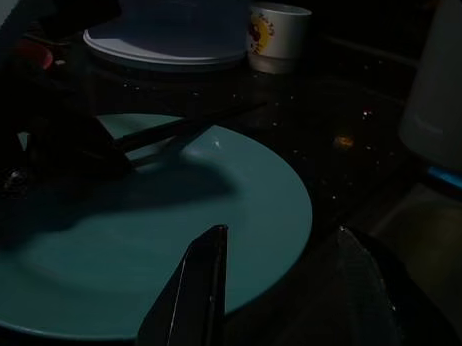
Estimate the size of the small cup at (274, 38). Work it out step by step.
Actual span ≈ 7.4 cm
Opposite edges: (247, 34), (302, 43)
Span in pixels = √((302 - 247)² + (43 - 34)²) = 56 px
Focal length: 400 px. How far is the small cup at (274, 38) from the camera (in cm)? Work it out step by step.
Depth = focal length × actual span / span in pixels = 400 × 7.4 / 56 = 52.9 cm
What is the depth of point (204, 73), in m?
0.525
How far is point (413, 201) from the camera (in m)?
0.375
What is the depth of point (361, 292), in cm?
9.2
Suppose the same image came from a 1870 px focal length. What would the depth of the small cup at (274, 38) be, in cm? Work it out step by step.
Depth = focal length × actual span / span in pixels = 1870 × 7.4 / 56 = 247.1 cm
